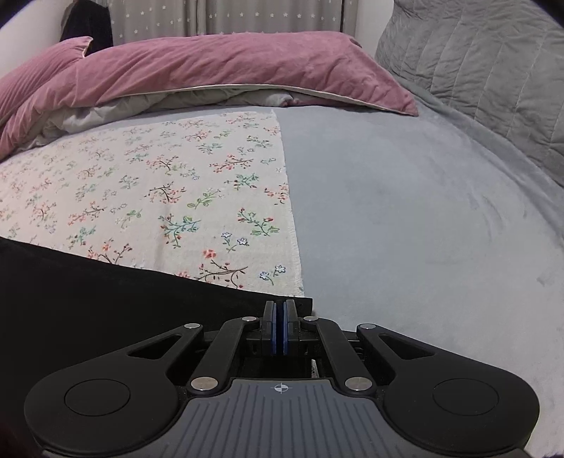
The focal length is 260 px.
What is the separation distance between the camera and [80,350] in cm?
13.5

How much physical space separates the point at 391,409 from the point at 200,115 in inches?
24.65

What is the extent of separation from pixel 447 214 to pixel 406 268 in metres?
0.129

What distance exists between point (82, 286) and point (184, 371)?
17.9 centimetres

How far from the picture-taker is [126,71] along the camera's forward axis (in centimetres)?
49.9

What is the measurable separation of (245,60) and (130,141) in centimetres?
32.7

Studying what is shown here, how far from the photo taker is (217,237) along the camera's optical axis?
233 millimetres

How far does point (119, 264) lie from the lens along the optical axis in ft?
0.658

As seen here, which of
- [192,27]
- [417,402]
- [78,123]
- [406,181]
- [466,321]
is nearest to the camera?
[417,402]

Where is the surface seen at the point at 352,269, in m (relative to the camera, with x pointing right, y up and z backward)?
(0.056, -0.020, -0.214)

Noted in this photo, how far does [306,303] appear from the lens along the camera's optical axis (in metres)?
0.164

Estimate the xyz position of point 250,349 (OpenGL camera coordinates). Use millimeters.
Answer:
(-12, -37, -88)

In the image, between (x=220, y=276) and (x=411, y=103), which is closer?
(x=220, y=276)

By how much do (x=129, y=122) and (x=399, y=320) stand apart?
69.4cm

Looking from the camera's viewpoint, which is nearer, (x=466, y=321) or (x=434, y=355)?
(x=434, y=355)

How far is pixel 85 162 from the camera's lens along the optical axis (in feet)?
1.205

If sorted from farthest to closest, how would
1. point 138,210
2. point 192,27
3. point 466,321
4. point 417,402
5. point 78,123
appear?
point 192,27, point 78,123, point 138,210, point 466,321, point 417,402

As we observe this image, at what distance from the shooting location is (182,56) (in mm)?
496

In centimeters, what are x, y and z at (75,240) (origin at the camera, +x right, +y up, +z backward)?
(-22.9, 0.5, -22.1)

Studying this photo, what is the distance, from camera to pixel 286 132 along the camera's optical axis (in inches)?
16.64

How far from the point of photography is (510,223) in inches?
11.03

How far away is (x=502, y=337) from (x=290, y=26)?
2.412 m

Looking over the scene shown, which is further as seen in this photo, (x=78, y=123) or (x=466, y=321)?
(x=78, y=123)
